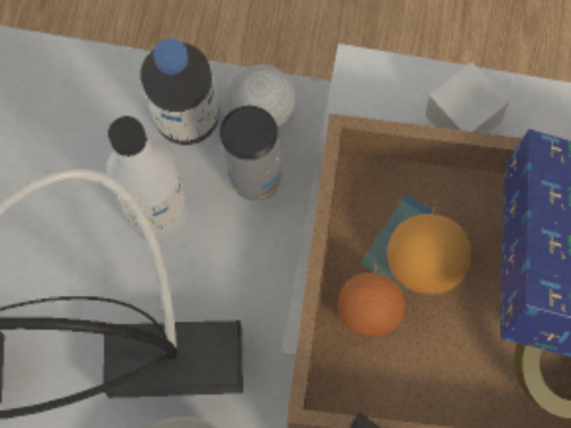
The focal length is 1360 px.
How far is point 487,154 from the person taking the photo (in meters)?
1.327

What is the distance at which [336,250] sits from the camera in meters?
1.356

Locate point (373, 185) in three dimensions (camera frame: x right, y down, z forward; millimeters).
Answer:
(89, -29, 1374)

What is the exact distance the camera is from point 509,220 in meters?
1.252

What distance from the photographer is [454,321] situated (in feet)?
4.369

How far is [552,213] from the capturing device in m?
1.214

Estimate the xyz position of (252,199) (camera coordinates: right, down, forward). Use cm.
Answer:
(-3.3, -1.5, 136.8)

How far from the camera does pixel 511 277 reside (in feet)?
3.947

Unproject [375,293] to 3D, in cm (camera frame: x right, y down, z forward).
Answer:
(8.5, 7.4, 127.6)

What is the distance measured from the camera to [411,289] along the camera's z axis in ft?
4.287

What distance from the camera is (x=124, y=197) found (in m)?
1.170

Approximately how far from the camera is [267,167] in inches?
50.76
